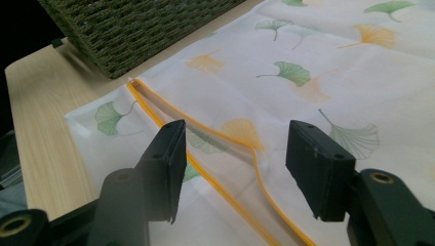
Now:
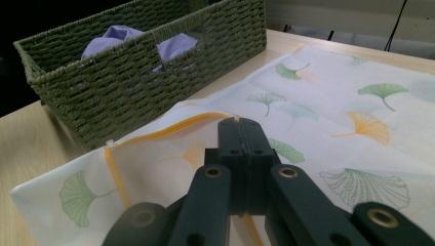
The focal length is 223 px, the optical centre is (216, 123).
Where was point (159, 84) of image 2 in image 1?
[170, 11]
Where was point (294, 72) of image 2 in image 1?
[300, 0]
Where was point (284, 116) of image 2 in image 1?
[292, 35]
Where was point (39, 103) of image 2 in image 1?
[51, 46]
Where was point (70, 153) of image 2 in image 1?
[90, 81]
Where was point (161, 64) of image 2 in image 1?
out of view
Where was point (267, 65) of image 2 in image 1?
out of view
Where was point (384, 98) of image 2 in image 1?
[390, 14]
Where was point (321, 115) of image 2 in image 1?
[328, 32]
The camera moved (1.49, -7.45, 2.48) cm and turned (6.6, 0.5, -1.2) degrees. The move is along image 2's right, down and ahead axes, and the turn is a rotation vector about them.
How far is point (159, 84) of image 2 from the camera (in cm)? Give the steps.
In image 1: (170, 11)
Lens distortion: small
With the camera's turn undone = (170, 11) rotated by (-6.6, -0.5, 1.2) degrees = (172, 40)
Disparity in y = 40 - 84 = -44 px
Pixels from centre = 40 - 123 = -83 px
Depth = (focal length * move down - pixels from centre * move ahead) / disparity = (223 * (-7.45) - (-83) * 2.48) / (-44) = (-1661.35 - (-205.84)) / (-44) = -1455.51 / (-44) = 33.1 cm
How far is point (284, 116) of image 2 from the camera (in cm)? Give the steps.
In image 1: (292, 35)
Lens distortion: small
With the camera's turn undone = (292, 35) rotated by (-6.6, -0.5, 1.2) degrees = (289, 65)
Disparity in y = 65 - 116 = -51 px
Pixels from centre = 65 - 123 = -58 px
Depth = (focal length * move down - pixels from centre * move ahead) / disparity = (223 * (-7.45) - (-58) * 2.48) / (-51) = (-1661.35 - (-143.84)) / (-51) = -1517.51 / (-51) = 29.8 cm
